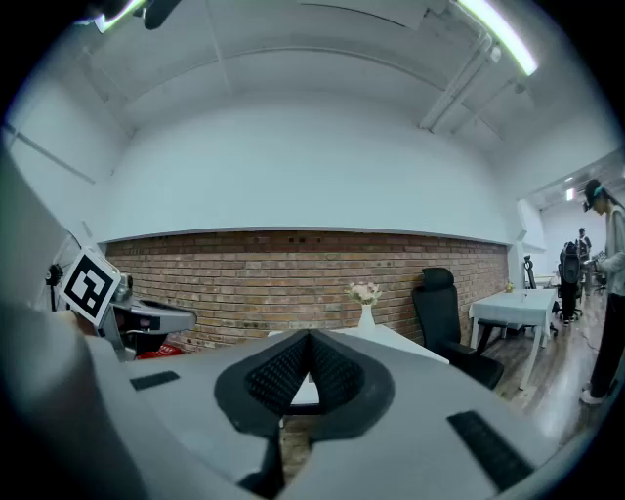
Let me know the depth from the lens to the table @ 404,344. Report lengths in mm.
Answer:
615
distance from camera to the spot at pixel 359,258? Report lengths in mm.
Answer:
1001
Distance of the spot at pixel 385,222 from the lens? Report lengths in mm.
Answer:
914
